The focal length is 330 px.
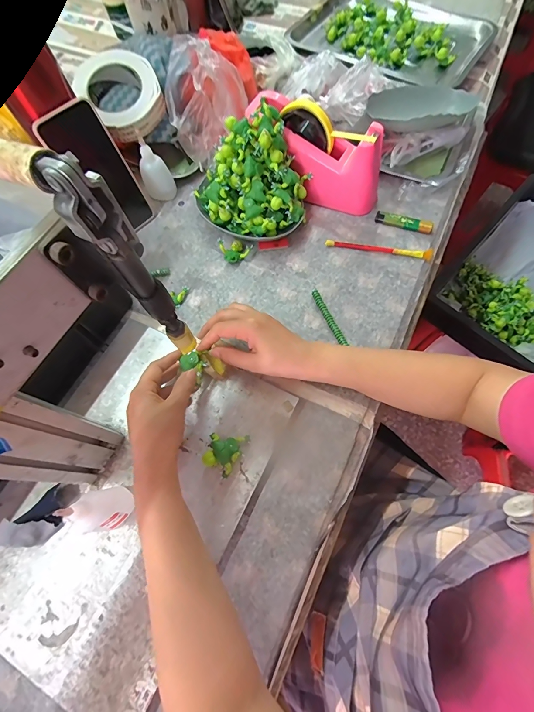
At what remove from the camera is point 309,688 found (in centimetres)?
40.3

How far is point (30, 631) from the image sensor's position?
31.7cm

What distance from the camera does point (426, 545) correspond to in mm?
281

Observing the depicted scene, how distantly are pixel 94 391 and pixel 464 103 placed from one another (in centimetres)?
67.9

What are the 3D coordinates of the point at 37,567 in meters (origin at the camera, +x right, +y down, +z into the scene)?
(-0.232, 0.215, 0.338)

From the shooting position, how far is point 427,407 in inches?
14.46

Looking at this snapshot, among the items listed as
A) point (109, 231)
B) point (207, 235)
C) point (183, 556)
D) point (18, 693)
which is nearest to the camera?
point (109, 231)

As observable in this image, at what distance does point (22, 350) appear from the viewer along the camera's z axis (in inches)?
8.45

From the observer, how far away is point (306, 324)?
0.437 m

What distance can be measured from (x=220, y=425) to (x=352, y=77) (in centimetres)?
45.9

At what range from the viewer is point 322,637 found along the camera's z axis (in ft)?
1.249

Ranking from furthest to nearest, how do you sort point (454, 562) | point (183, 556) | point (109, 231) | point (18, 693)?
point (18, 693), point (183, 556), point (454, 562), point (109, 231)

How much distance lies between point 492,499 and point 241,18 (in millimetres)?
957

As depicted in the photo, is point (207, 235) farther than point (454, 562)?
Yes

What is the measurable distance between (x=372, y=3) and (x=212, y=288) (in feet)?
2.364

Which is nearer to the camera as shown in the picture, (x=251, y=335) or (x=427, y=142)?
(x=251, y=335)

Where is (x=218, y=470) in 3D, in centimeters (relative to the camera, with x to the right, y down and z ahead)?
(-5.3, 12.5, 36.5)

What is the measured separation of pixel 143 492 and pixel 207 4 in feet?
2.923

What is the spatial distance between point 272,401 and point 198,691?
0.798ft

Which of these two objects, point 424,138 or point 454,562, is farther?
point 424,138

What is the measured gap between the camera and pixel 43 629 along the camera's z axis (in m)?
0.317

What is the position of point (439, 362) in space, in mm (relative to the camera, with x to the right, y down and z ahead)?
(187, 7, 362)

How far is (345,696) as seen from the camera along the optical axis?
0.342 metres
